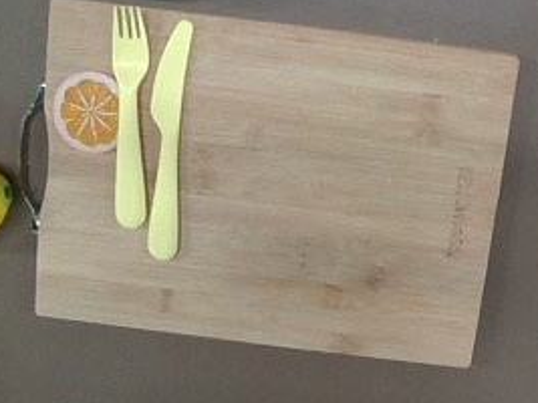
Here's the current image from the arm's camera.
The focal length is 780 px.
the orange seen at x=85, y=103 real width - 2in
